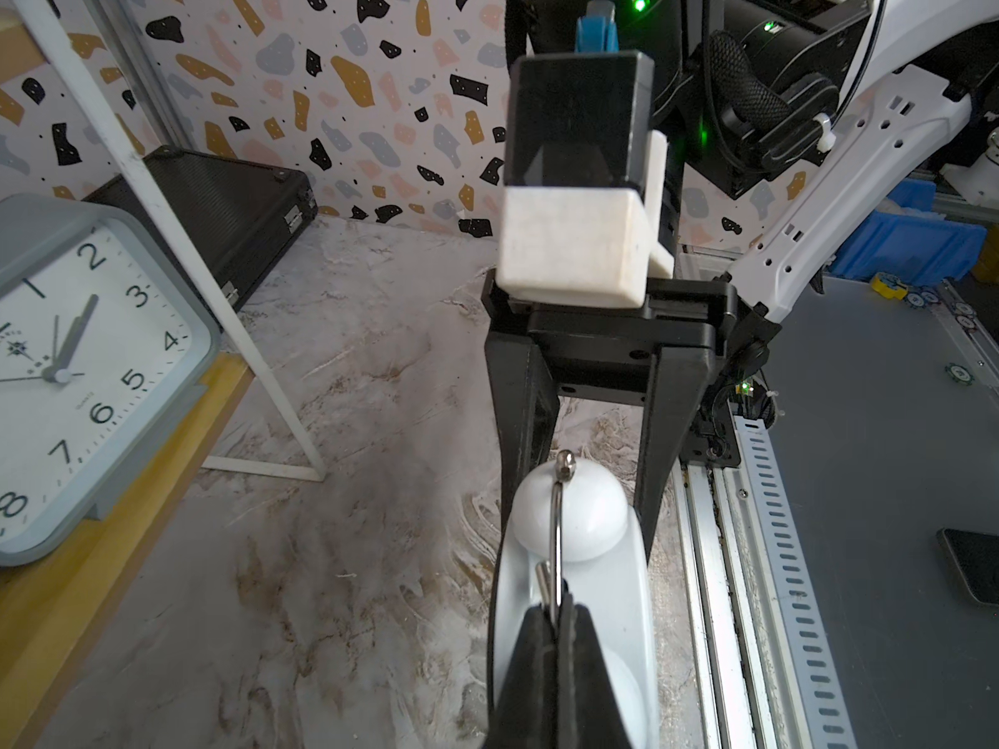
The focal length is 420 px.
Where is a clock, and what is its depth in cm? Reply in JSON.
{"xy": [93, 339], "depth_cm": 20.9}
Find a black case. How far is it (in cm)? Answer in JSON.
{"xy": [243, 206], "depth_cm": 53.6}
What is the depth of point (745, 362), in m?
0.44
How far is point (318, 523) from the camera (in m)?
0.38
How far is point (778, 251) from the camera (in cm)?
39.1
